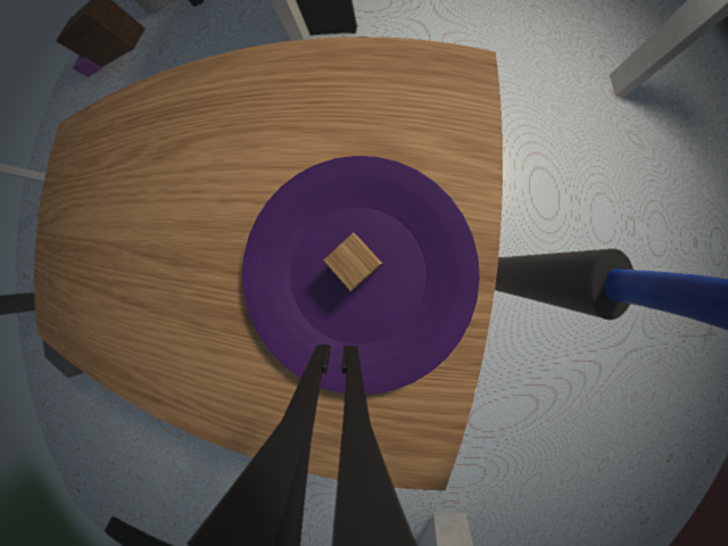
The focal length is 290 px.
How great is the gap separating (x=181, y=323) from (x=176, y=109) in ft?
1.098

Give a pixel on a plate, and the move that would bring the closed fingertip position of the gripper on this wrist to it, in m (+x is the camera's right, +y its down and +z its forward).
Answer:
(391,302), offset (0.042, -0.004, 0.174)

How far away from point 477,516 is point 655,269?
170.5 cm

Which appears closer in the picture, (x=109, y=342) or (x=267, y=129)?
(x=267, y=129)

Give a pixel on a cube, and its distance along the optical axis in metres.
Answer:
[353,262], 0.267 metres

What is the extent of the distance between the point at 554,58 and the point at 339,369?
5.972 feet

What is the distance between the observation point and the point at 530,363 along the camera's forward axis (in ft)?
3.544

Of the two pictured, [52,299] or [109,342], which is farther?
[52,299]

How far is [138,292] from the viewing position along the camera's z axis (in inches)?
13.75

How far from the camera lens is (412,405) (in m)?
0.308

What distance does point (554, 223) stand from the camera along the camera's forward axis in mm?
1054

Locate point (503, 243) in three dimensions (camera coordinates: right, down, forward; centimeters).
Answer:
(57.7, -12.0, 108.5)

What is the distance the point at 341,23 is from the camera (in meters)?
1.044

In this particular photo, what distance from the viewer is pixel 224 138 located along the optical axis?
1.070 feet

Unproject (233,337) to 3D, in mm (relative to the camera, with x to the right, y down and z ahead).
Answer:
(-165, 81, 330)

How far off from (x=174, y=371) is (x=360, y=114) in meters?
0.438

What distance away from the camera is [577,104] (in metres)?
1.009

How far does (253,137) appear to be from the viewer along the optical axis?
1.055 feet

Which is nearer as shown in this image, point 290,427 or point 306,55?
point 290,427
